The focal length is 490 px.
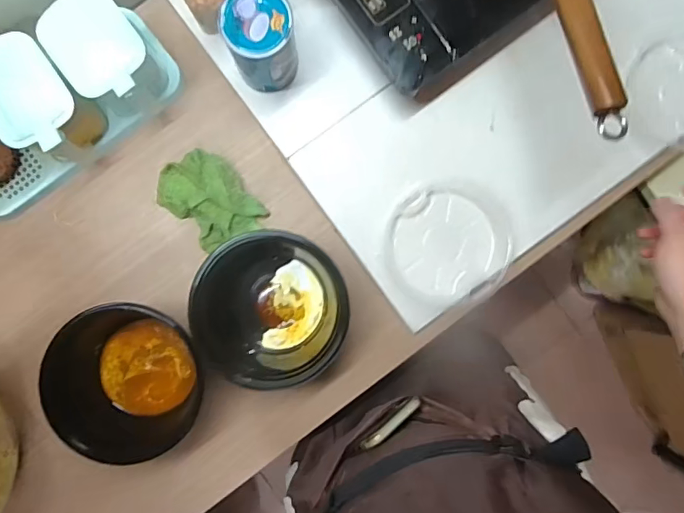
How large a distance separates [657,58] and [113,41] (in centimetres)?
62.8

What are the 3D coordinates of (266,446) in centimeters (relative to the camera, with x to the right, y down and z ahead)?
(-9.6, 24.1, 61.4)

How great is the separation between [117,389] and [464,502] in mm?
422

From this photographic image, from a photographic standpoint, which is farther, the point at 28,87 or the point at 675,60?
the point at 675,60

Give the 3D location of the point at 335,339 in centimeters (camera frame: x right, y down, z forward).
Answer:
(-0.7, 8.9, 52.3)

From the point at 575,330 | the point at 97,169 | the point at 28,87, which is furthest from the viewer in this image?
the point at 575,330

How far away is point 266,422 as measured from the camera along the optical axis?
60.4 cm

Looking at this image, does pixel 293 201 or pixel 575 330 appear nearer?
pixel 293 201

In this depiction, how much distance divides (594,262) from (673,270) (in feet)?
2.55

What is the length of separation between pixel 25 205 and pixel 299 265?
341 mm

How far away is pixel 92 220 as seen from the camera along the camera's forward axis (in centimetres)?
58.6

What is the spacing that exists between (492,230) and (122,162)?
455 mm

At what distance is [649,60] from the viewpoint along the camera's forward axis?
0.60 m

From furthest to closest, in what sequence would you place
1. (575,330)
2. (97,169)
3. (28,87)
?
(575,330) > (97,169) > (28,87)

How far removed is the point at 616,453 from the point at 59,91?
5.437 feet

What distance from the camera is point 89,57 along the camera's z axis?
1.592 ft

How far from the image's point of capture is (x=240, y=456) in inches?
24.30

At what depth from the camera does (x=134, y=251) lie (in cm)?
60.0

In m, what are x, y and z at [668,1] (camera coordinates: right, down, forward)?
(0.395, -0.308, 0.590)

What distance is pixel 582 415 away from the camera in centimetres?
151.8

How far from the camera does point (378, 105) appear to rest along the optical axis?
593 mm

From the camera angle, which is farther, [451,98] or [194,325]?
[451,98]

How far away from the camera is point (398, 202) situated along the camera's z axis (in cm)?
58.0
